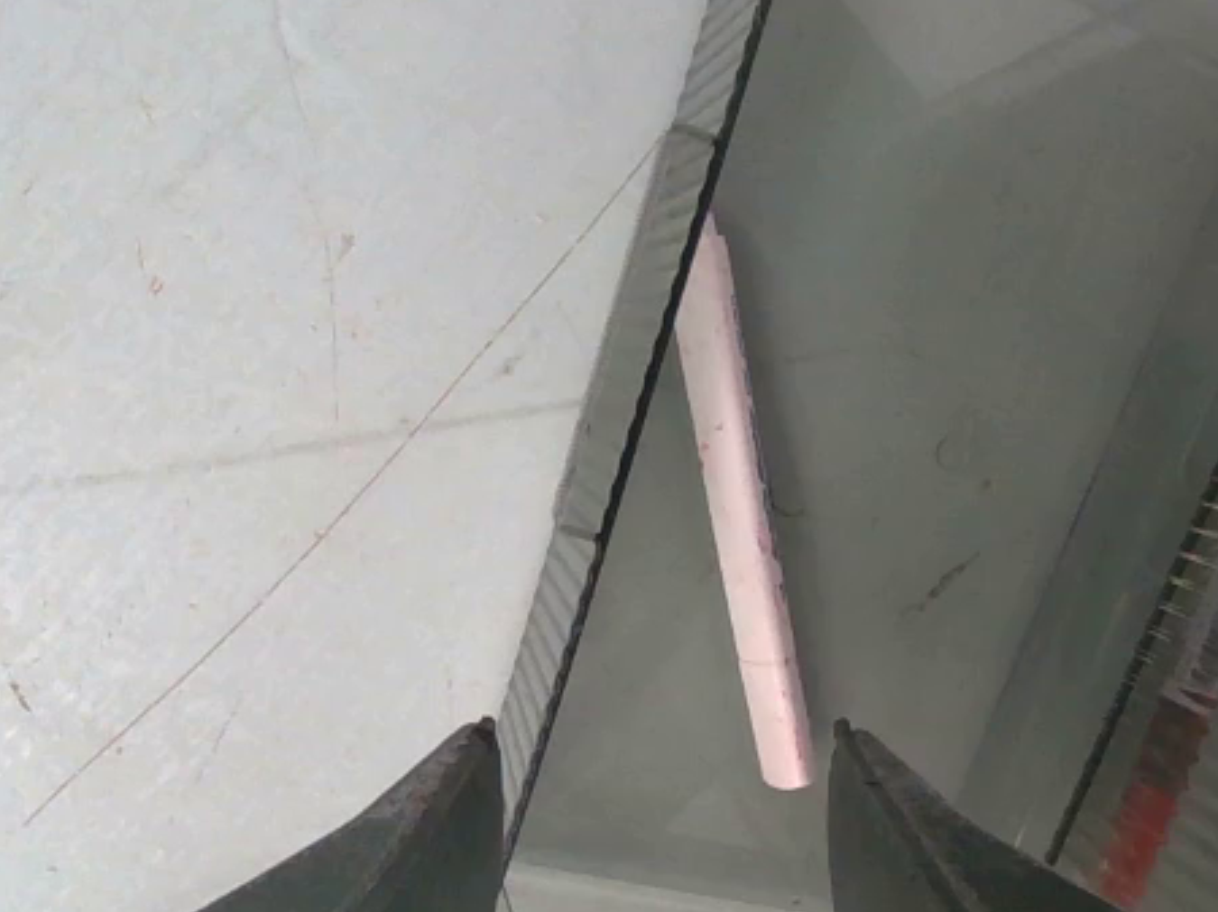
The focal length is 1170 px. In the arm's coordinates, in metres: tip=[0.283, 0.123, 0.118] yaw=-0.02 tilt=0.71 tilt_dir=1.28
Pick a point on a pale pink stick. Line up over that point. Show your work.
Pale pink stick: pixel (710, 342)
Spot straight below the gripper: (573, 617)
Gap right in the image ~ 0.032 m
Gap up in the image ~ 0.052 m
Image right, in the arm's axes = (cos(yaw), sin(yaw)) = (cos(-0.02), sin(-0.02)) = (1.000, -0.020)
Image up, in the arm's axes = (-sin(yaw), cos(yaw)) = (0.020, 1.000)
Move = gap right * image right + gap up * image up = 0.032 * (1.000, -0.020) + 0.052 * (0.020, 1.000) = (0.033, 0.051) m
New position = tip + move = (0.283, 0.123) + (0.033, 0.051) = (0.316, 0.174) m
Length of the move = sqrt(0.033**2 + 0.051**2) = 0.061 m
Lined up already (within 0.02 m)? 0.061 >= 0.02, so no
